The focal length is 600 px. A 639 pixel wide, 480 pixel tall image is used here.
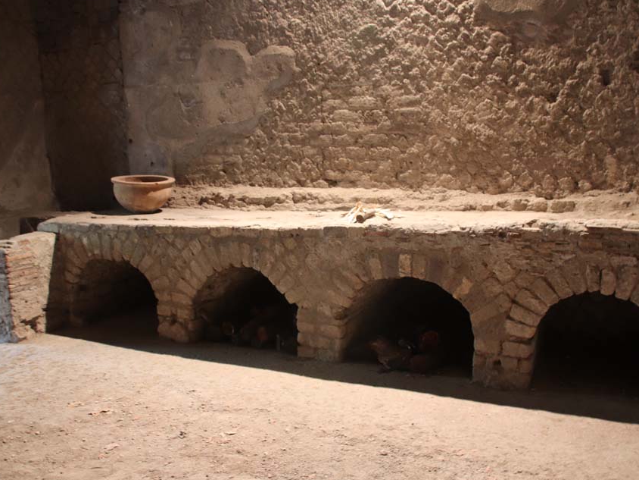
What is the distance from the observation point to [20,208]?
8286mm

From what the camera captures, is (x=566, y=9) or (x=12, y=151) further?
(x=12, y=151)

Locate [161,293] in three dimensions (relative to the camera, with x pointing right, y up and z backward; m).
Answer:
(-1.67, -0.56, -6.43)

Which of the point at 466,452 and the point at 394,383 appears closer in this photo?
the point at 466,452

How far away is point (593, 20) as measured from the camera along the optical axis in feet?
18.5

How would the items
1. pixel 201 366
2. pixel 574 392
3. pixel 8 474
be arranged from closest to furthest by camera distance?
pixel 8 474
pixel 574 392
pixel 201 366

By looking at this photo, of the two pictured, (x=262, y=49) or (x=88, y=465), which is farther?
(x=262, y=49)

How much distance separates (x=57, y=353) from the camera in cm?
608

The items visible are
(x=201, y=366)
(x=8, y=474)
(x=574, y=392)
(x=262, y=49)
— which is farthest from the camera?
(x=262, y=49)

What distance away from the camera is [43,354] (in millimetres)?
6053

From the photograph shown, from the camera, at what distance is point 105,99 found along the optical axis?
833 cm

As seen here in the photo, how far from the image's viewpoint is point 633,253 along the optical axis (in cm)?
438

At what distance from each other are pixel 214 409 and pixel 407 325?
252 cm

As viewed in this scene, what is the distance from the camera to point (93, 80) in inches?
329

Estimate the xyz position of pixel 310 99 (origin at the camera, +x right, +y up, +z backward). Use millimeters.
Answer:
(-102, 1669, -7199)

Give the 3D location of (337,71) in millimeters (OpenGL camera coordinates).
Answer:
(209, 1952, -7008)

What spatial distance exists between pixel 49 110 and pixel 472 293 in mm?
6632

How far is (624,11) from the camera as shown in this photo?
549 centimetres

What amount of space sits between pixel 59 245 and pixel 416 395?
14.4 feet

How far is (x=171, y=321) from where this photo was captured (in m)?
6.47

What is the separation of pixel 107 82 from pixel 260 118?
234cm

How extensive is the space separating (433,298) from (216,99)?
369 cm

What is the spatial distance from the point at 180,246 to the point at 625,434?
14.1 ft
